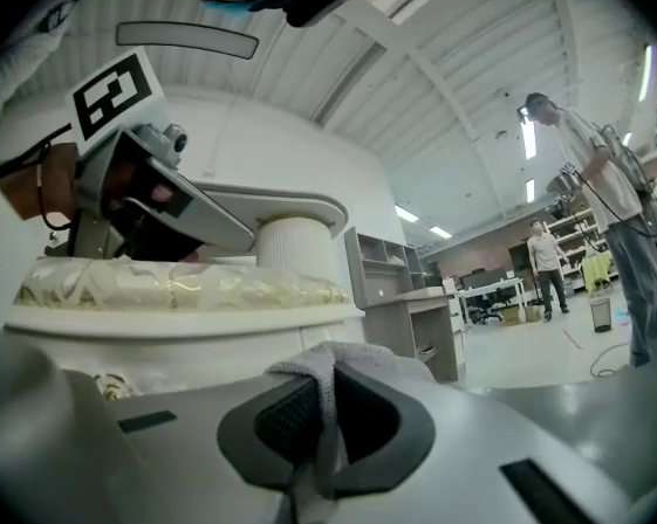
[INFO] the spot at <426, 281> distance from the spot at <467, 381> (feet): 4
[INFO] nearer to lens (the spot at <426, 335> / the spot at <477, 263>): spot at <426, 335>
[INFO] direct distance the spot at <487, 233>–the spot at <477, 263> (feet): 3
